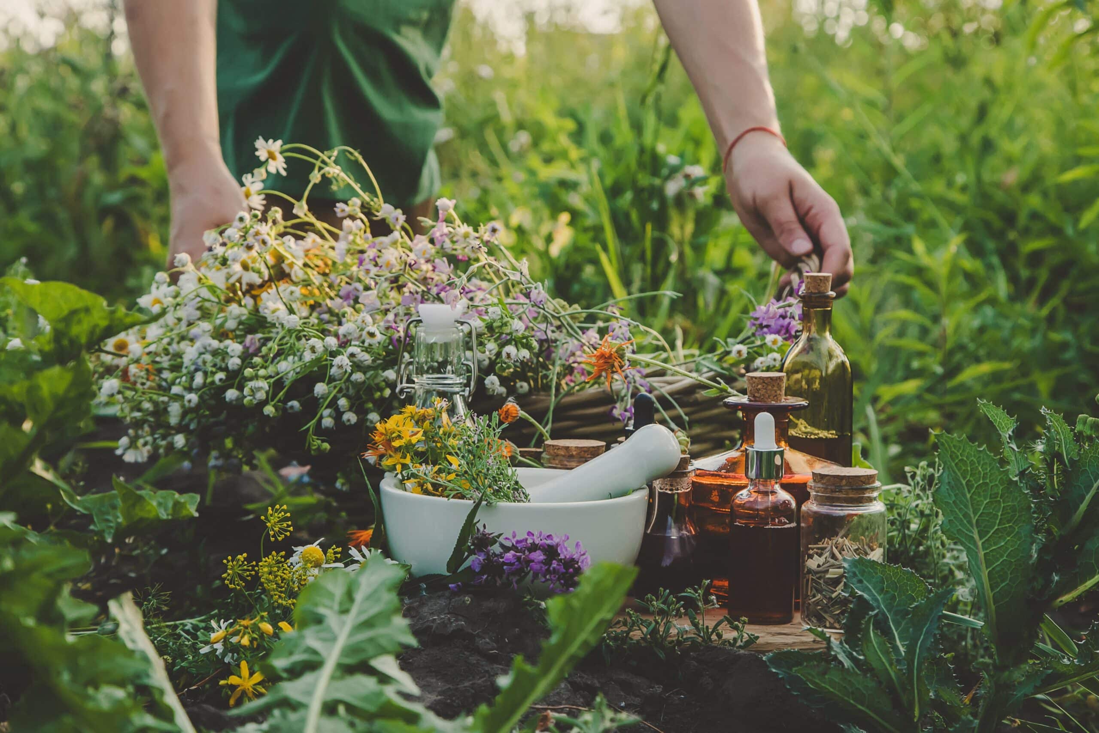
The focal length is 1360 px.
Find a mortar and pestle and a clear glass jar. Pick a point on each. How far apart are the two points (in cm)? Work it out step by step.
Mortar and pestle: at (552, 506), depth ≈ 68.0 cm
Clear glass jar: at (838, 539), depth ≈ 69.6 cm
Offset across the image ≈ 14.7 cm
Depth offset = 69.6 − 68.0 = 1.6 cm
Straight-line distance = √(offset across the image² + depth offset²) = √(14.7² + 1.6²) = 14.8 cm
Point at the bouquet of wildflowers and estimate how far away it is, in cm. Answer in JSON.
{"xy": [326, 323], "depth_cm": 83.3}
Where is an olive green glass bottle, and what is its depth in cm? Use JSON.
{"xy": [820, 378], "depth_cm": 77.3}
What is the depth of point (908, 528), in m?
0.83
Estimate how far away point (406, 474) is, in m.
0.72
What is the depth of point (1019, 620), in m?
0.64
